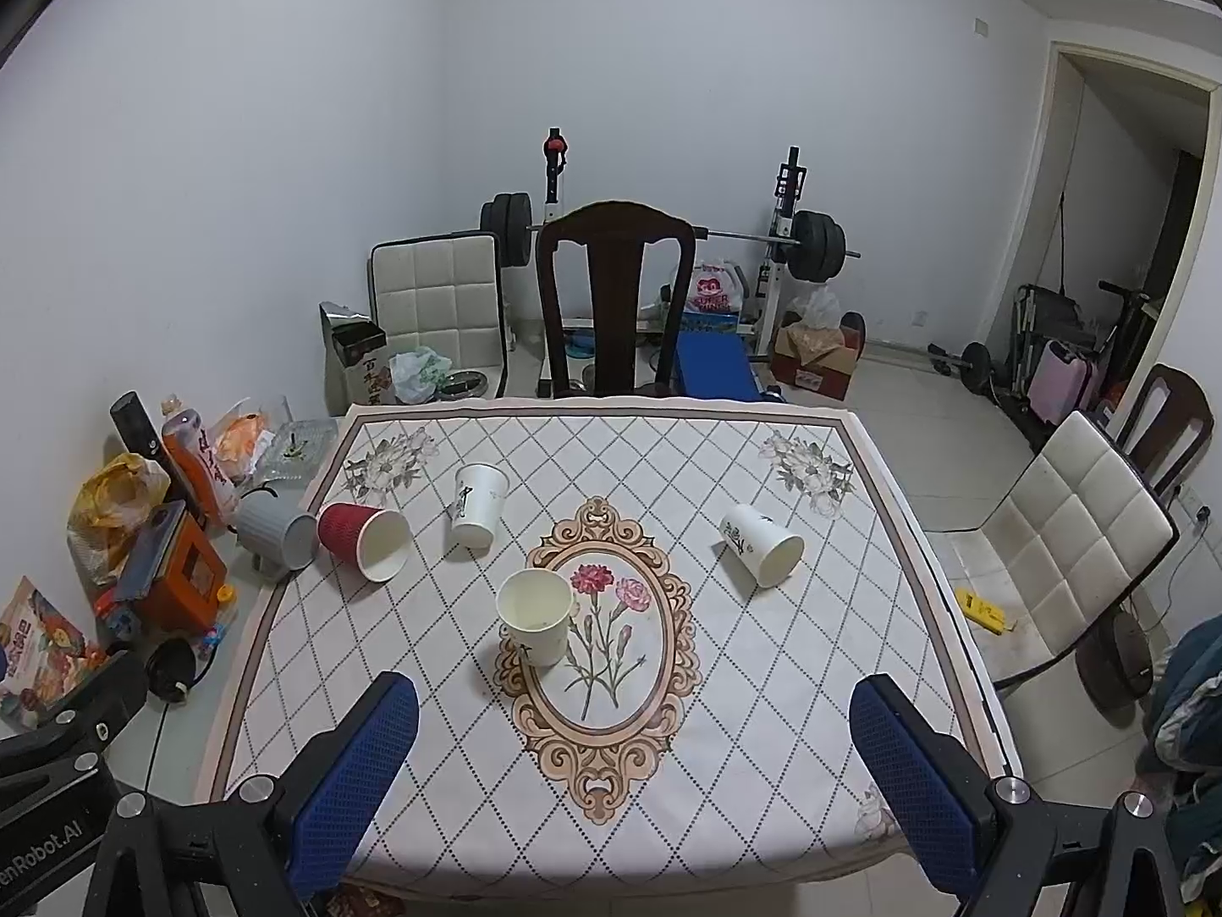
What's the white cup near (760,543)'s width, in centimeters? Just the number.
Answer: 6.0
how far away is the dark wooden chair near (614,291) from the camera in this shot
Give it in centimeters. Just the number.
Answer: 127.9
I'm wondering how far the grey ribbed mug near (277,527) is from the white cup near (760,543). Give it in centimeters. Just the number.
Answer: 57.6
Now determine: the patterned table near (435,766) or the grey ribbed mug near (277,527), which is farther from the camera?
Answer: grey ribbed mug
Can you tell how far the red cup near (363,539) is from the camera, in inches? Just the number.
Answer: 20.8
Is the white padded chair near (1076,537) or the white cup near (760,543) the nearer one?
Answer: white cup
